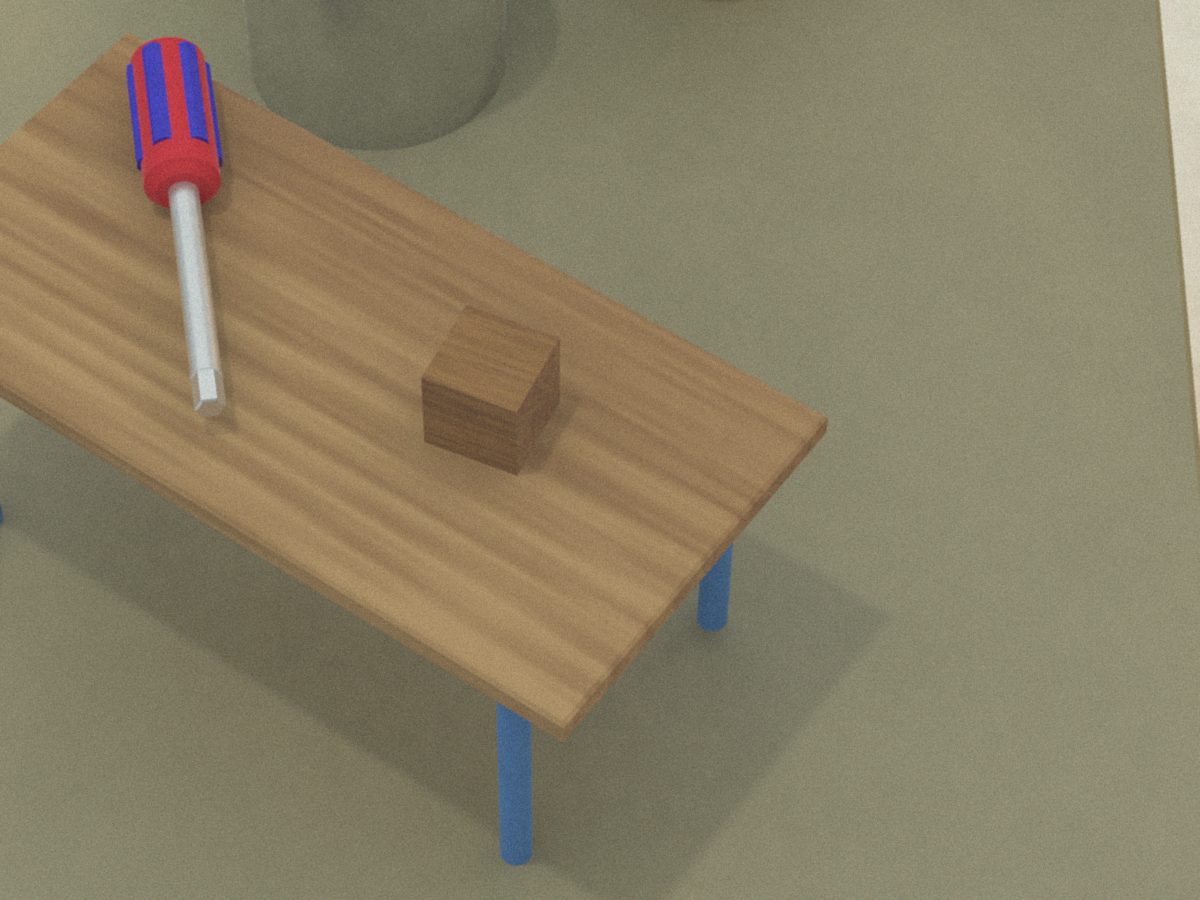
The block at (491, 389): less than 170 centimeters from camera? Answer yes or no.
Answer: Yes.
Estimate the camera's range to point (557, 443). A rough figure will do. Tell me briefly.
Answer: The distance from the camera to point (557, 443) is 81 centimeters.
Camera-to-screwdriver at (182, 185) range? A rough figure will do. Use a full sentence.
Answer: The screwdriver at (182, 185) lies at roughly 84 centimeters from the camera.
Compute the depth of point (834, 737) in camera coordinates. A rough figure will do. Tell me briefly.
Answer: By my estimate, point (834, 737) is 87 centimeters from the camera.
what is distance of point (265, 84) to the camera
A rough figure will do. Tell me briefly.
Answer: The camera is separated from point (265, 84) by 100 centimeters.
Point (162, 126) to the block at (491, 389), how far? A rough figure will do. Use a full sentence.
Answer: The actual distance between point (162, 126) and the block at (491, 389) is close to 13 centimeters.
